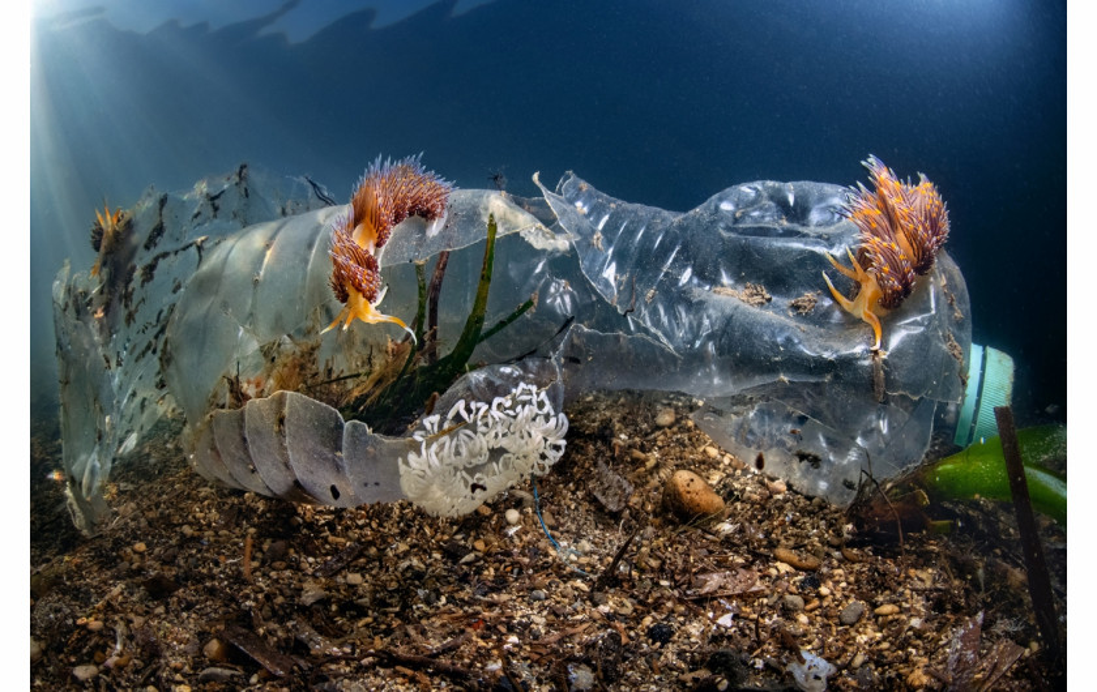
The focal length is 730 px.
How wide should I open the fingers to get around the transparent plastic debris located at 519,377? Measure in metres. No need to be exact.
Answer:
around 0.09 metres
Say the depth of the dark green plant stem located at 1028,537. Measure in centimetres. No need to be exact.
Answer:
around 18 centimetres
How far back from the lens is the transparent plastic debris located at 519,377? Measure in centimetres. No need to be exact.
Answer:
around 21 centimetres
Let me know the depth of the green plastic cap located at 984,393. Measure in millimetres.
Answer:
around 206 millimetres
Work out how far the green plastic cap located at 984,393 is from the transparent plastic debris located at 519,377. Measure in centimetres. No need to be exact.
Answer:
around 13 centimetres
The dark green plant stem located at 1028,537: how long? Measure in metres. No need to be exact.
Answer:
around 0.06 metres
